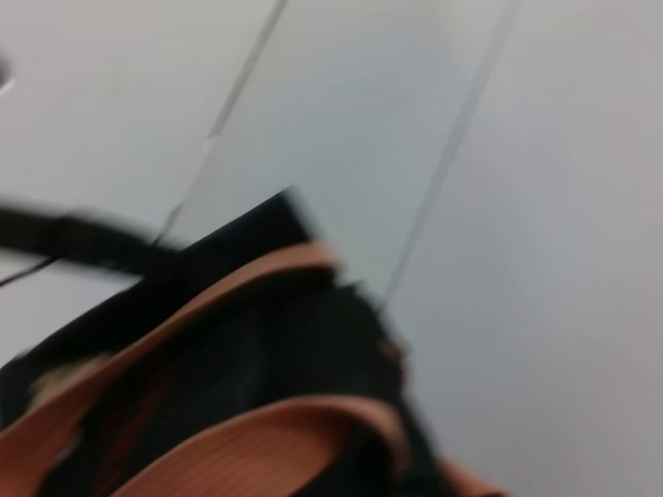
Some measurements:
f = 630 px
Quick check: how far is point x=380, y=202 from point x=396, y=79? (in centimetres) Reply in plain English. My estimate is 15.6 cm.
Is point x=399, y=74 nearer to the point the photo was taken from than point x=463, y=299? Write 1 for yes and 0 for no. 0
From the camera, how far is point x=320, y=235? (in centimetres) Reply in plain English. 71.1 cm.
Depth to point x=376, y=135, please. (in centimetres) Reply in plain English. 72.5 cm.
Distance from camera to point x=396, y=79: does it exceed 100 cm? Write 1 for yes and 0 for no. 0
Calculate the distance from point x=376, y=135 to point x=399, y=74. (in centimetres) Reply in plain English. 8.1 cm or so.
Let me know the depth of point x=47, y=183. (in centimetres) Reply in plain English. It's about 72.9 cm away.
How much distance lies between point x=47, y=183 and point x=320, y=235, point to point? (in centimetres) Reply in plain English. I'd say 32.1 cm.
